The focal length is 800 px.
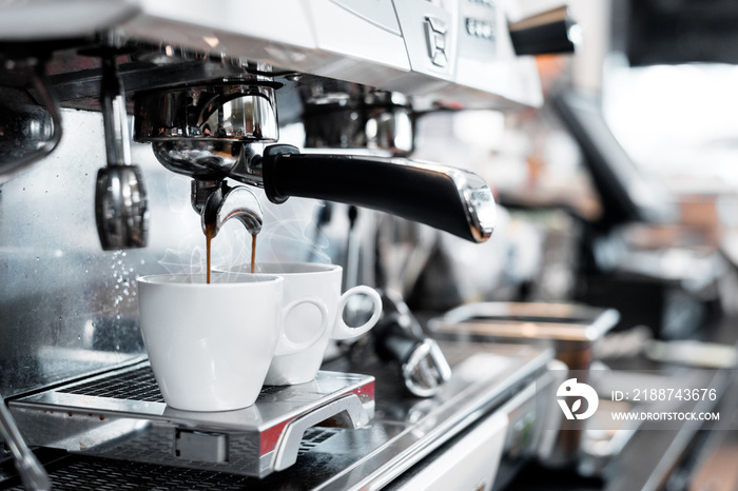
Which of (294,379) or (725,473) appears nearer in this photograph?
(294,379)

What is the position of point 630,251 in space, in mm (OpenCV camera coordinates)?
(678, 15, 2078)

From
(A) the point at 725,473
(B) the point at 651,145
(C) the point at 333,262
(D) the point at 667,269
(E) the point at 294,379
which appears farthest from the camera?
(B) the point at 651,145

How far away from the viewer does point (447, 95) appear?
65 centimetres

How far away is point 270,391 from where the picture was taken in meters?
0.54

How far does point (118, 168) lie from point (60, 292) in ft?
0.66

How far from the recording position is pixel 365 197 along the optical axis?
493 mm

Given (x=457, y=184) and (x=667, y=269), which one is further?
(x=667, y=269)

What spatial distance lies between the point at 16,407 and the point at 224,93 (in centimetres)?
23

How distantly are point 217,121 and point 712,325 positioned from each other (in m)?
1.63

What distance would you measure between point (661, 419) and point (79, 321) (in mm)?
808

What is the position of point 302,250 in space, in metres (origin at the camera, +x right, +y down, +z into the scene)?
(-0.07, 0.00, 0.82)

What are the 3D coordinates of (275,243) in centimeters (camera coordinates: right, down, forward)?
(-9, 0, 77)

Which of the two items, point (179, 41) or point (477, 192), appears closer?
point (179, 41)

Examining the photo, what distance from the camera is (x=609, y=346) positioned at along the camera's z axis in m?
1.47

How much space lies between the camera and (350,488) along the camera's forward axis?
1.59 feet

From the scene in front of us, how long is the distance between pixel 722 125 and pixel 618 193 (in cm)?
200

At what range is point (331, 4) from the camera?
1.47 ft

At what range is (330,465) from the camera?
1.73 ft

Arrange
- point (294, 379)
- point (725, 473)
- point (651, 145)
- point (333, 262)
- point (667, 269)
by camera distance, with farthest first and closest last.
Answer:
point (651, 145)
point (667, 269)
point (725, 473)
point (333, 262)
point (294, 379)

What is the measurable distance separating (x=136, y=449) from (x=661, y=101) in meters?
3.50

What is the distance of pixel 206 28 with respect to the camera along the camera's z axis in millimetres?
362

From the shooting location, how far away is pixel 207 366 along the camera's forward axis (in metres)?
0.46
